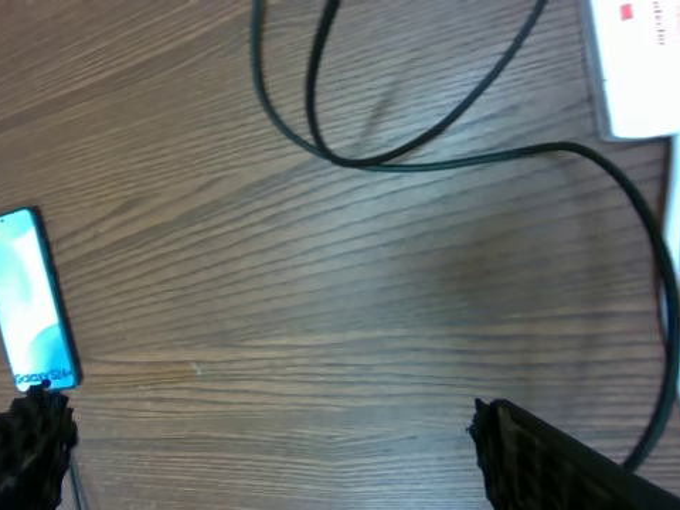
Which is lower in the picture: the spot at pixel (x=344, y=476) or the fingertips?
In the picture, the spot at pixel (x=344, y=476) appears lower than the fingertips.
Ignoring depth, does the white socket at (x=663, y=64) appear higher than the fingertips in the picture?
Yep.
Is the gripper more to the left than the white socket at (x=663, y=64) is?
yep
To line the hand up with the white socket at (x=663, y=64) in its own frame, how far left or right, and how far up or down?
Shift 18.2 cm to the right and 6.3 cm up.
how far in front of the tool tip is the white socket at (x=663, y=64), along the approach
16.6 cm from the fingertips.
